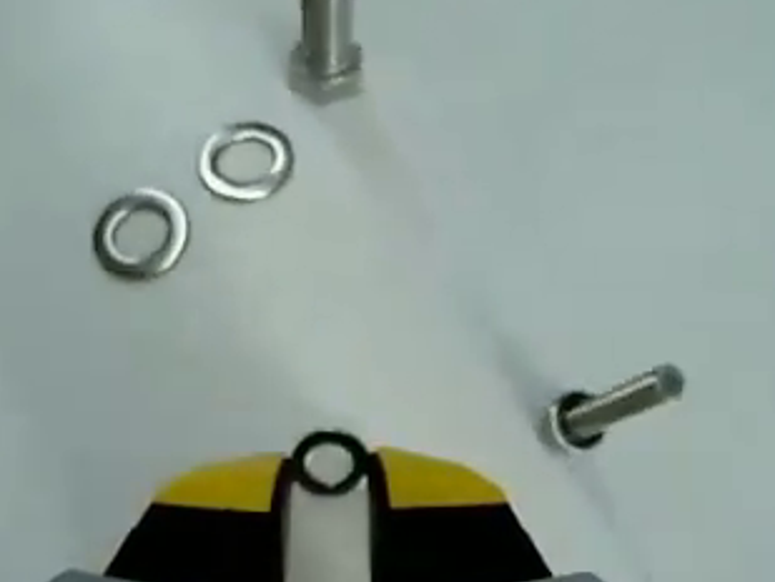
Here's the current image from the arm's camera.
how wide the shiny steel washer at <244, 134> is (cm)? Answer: 3.6 cm
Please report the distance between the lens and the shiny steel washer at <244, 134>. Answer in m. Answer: 0.208 m
